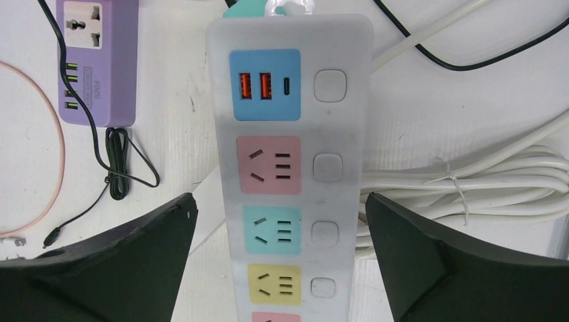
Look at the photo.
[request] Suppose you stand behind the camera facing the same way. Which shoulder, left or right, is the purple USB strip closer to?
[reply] Left.
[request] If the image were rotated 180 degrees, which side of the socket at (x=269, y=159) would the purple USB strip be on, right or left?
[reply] Right.
